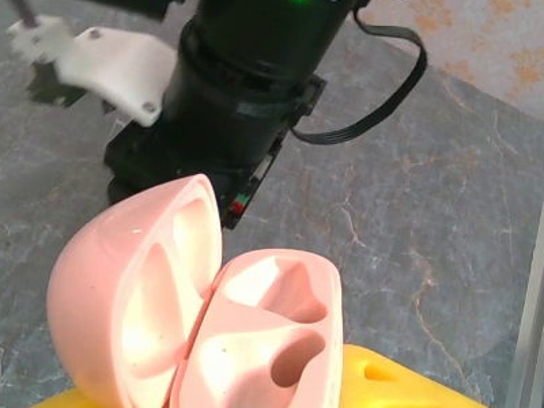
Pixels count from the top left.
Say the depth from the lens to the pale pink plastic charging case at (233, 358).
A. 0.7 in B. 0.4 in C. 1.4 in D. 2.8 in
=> D
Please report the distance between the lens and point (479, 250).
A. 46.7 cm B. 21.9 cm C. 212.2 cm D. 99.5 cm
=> A
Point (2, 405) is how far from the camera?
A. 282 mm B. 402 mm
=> A
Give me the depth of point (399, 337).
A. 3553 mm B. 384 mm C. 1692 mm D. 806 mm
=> B
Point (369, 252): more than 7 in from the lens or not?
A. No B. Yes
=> B
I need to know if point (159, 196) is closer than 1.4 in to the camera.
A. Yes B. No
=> B
